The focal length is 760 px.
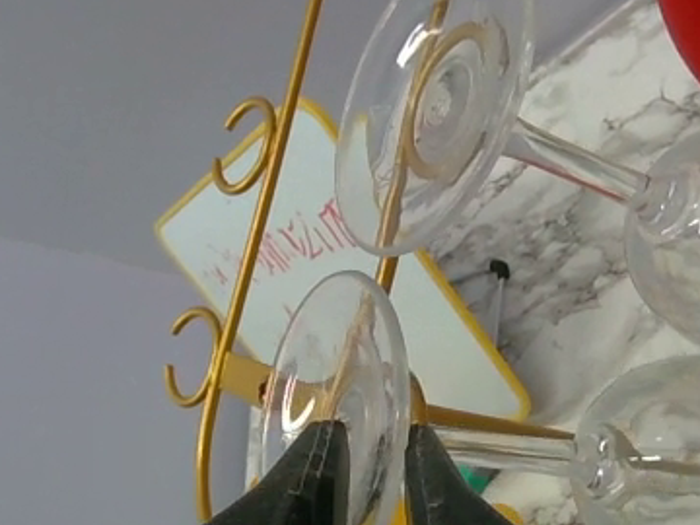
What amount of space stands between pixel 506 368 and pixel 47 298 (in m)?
0.716

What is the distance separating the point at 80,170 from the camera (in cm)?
86.3

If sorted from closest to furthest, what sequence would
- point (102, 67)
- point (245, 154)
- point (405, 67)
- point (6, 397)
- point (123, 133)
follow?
point (405, 67)
point (245, 154)
point (102, 67)
point (123, 133)
point (6, 397)

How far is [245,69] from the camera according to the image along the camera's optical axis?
704mm

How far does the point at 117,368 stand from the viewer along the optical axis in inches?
41.07

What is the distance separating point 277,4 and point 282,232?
18.1 cm

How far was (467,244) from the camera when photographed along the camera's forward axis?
2.356 ft

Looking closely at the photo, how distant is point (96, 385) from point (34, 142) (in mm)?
351

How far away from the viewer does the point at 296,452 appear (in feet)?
0.390

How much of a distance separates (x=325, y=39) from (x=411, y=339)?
0.274 m

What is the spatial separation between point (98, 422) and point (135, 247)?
23.8 cm

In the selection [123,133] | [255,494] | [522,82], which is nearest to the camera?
[255,494]

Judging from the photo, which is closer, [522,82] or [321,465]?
[321,465]

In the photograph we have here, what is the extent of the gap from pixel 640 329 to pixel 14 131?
0.627 metres

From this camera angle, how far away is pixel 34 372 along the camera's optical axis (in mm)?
987

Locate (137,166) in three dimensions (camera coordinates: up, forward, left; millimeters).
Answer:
(103, 858, 230)

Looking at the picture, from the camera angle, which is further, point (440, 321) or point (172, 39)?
point (172, 39)

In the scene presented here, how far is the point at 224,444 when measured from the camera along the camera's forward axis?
1070 millimetres

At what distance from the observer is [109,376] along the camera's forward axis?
3.395 ft

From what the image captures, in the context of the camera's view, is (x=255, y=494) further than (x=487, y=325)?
No

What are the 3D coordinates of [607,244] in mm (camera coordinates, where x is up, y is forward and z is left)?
(14, 564, -193)

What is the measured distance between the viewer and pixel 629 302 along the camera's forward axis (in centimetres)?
53.1

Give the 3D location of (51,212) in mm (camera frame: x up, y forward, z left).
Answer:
(58, 959, 361)
